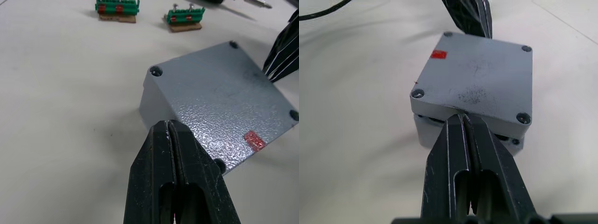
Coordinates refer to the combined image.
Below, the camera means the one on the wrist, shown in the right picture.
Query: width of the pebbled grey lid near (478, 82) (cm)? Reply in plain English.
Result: For the pebbled grey lid near (478, 82), the width is 6.7 cm.
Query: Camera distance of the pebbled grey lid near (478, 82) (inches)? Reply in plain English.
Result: The pebbled grey lid near (478, 82) is at a depth of 4.2 in.
